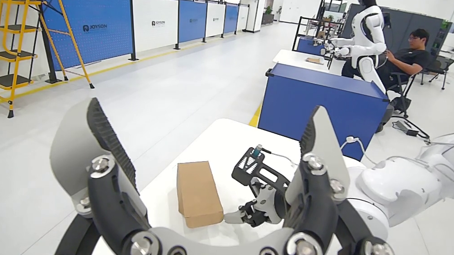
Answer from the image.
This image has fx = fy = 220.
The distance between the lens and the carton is 18.7 in.
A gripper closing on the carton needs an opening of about 3.5 in.
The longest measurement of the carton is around 6.1 in.
